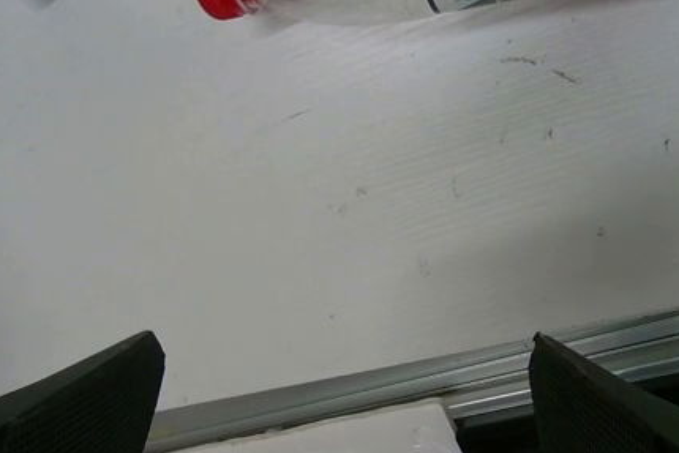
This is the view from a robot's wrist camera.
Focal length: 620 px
By how much should the gripper move forward to bring its tips level with the metal rail located at 622,346?
Options: 96 millimetres | 48 millimetres
96 millimetres
left or right of the jaws: the metal rail located at 622,346
Options: left | right
right
